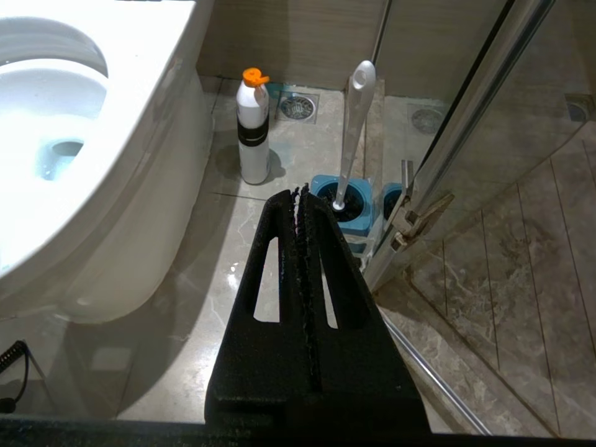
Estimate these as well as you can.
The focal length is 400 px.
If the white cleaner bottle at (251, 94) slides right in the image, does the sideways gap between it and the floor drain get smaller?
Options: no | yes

yes

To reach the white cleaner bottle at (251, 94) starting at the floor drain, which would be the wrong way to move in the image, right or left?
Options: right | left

right

